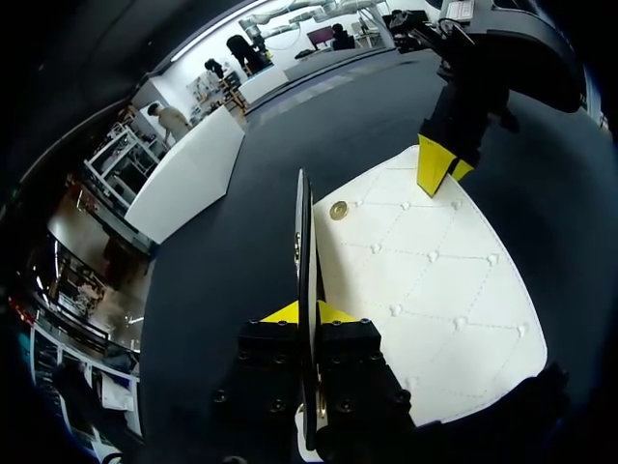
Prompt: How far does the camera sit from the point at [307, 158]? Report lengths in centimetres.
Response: About 35.8 centimetres from the camera.

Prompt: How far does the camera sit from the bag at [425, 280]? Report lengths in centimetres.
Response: About 11.6 centimetres from the camera.

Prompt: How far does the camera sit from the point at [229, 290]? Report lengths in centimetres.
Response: About 25.8 centimetres from the camera.

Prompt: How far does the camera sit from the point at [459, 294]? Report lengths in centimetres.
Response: About 9.8 centimetres from the camera.

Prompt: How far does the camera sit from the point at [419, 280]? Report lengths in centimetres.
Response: About 11.9 centimetres from the camera.

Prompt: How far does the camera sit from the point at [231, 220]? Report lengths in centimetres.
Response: About 35.7 centimetres from the camera.

